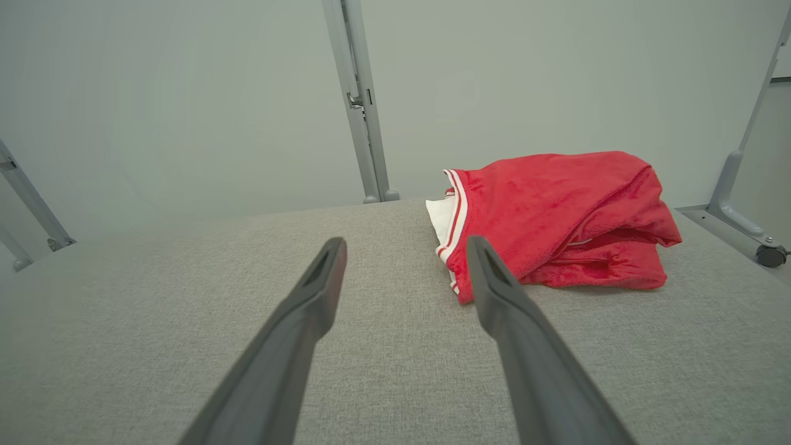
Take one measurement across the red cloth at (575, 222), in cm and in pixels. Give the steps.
True size ≈ 19.1 cm
Edge pixels: (448, 233), (671, 215)
Apparent size = √((671 - 448)² + (233 - 215)²) = 224 px
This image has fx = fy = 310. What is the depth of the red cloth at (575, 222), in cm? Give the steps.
Distance from the camera = focal length · true size / apparent size = 310 · 19.1 / 224 = 26.4 cm
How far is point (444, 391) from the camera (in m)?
0.204
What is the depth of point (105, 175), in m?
0.788
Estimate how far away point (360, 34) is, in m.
0.633
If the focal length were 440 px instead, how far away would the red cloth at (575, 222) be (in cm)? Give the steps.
Distance from the camera = focal length · true size / apparent size = 440 · 19.1 / 224 = 37.5 cm
